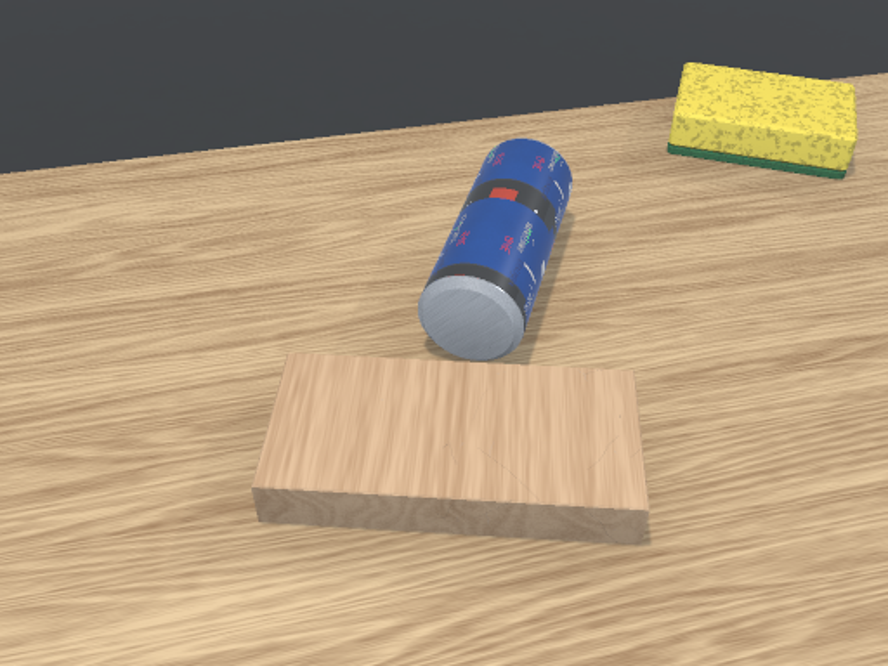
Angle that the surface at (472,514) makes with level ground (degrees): 90
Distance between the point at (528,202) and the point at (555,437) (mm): 140
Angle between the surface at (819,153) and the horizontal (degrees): 90
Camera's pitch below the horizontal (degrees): 43
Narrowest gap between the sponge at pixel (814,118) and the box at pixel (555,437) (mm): 228
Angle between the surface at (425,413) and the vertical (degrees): 90
